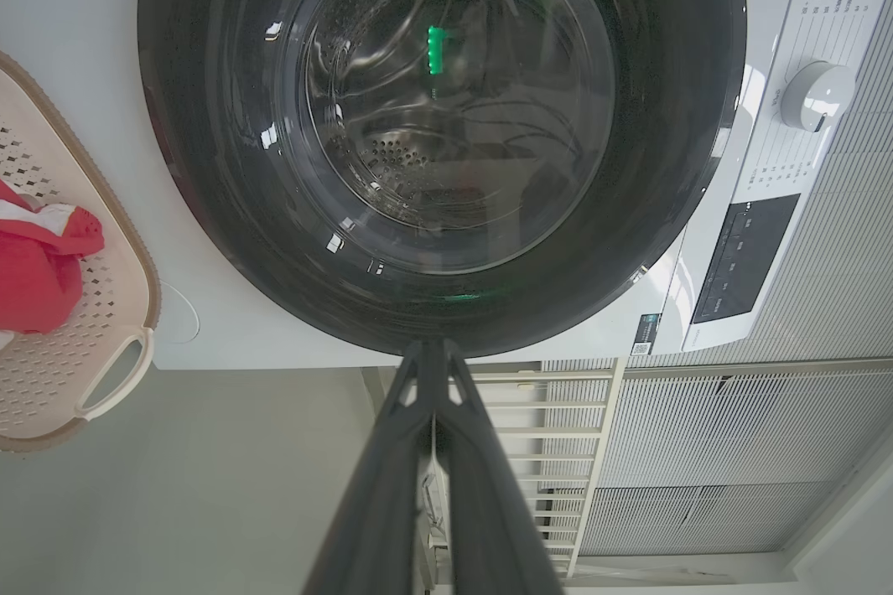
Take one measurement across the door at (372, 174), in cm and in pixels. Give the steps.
Physical size ≈ 46.9 cm
Edges: (173, 174), (711, 174)
Apparent size = 711 − 173 = 538 px
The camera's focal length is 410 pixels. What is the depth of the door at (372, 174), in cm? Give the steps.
Distance from the camera = focal length × physical size ÷ apparent size = 410 × 46.9 ÷ 538 = 35.7 cm
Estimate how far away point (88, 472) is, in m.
0.488
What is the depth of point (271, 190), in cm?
38.8
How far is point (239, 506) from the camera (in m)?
0.806
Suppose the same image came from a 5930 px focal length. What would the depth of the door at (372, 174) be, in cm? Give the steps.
Distance from the camera = focal length × physical size ÷ apparent size = 5930 × 46.9 ÷ 538 = 516.9 cm
